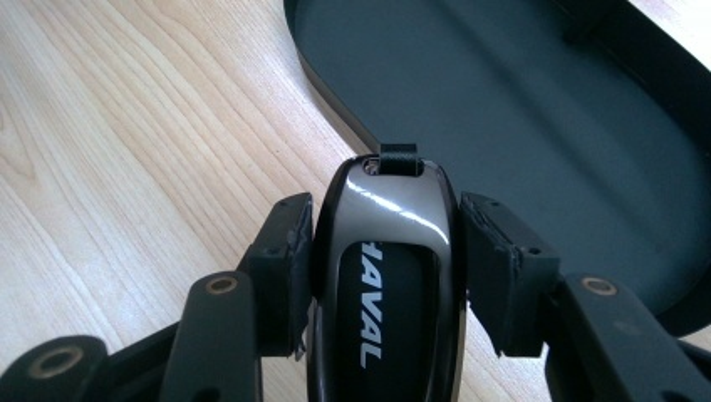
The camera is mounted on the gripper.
Query: Which of the point at x=560, y=320 and the point at x=212, y=240 is the camera farther from?
Result: The point at x=212, y=240.
Query: Which is further off, the point at x=200, y=81 or the glossy dark car key fob seen at x=389, y=277?
Result: The point at x=200, y=81.
Query: In this picture, how far from the camera is the point at x=597, y=42?
Result: About 22.2 centimetres.
Query: The point at x=646, y=153 is how far from the camera?
Result: About 21.0 centimetres.
Query: Compared with the point at x=42, y=218, is the point at x=347, y=369 closer to the camera? Answer yes or no.
Result: Yes.
